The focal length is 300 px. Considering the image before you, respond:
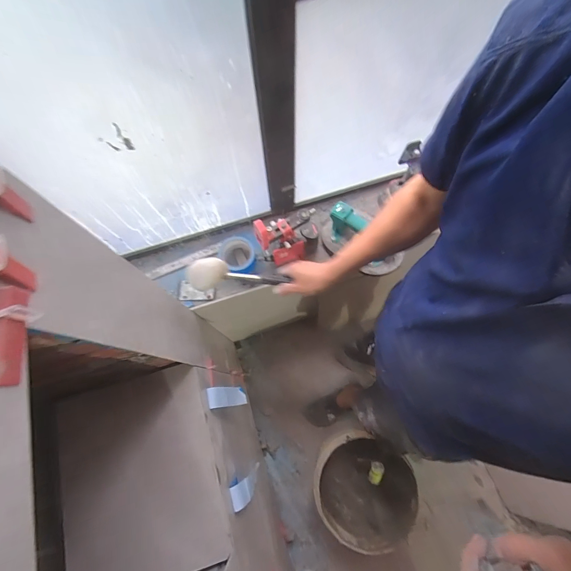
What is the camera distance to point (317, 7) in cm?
43.3

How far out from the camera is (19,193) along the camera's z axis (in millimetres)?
288

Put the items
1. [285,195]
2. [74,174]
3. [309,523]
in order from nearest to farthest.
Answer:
1. [74,174]
2. [285,195]
3. [309,523]

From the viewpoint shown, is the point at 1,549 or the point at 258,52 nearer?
the point at 1,549

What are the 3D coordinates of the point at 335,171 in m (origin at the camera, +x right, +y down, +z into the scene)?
(0.129, -0.296, 0.789)

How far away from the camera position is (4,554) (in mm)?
186

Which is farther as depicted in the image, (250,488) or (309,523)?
(309,523)

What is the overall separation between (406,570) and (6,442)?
4.811ft

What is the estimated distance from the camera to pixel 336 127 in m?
0.65

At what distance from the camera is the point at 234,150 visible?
64.1 centimetres

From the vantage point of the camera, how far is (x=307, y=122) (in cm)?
61.5

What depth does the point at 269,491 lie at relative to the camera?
3.599 feet

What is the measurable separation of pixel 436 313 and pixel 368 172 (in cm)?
62.8

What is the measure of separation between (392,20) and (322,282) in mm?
447

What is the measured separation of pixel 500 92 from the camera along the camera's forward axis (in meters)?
0.24

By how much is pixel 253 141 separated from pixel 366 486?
3.812ft

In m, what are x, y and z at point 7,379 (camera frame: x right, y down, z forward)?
(-0.202, 0.068, 0.222)

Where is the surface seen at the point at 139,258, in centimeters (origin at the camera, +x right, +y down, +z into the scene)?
(-41.1, -7.6, 86.1)

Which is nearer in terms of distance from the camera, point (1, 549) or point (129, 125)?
point (1, 549)

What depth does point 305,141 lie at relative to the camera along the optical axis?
2.161ft

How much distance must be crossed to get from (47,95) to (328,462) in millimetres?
1119

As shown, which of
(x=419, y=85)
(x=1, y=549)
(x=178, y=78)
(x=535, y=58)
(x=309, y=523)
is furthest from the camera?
(x=309, y=523)

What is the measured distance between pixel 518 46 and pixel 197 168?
55.7 cm
